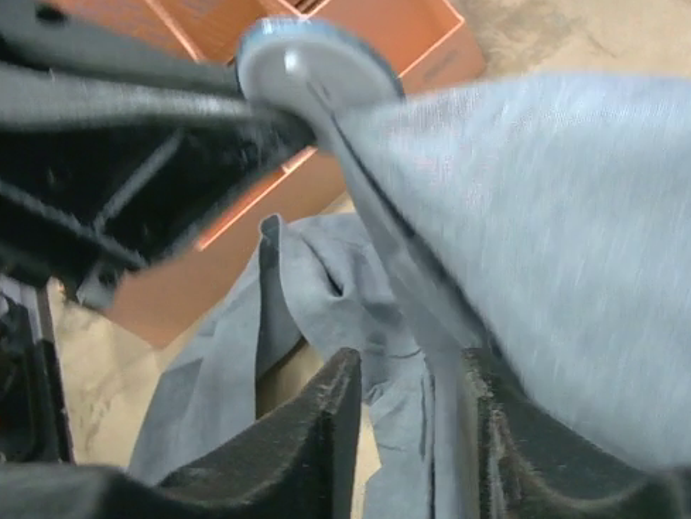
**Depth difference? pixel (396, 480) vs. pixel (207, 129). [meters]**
approximately 0.132 meters

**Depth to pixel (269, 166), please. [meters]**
approximately 0.172 meters

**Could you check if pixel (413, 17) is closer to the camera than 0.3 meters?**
no

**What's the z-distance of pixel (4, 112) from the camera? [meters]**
approximately 0.165 meters

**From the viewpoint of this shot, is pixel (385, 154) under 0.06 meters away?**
no

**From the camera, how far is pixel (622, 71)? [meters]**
approximately 0.377 meters

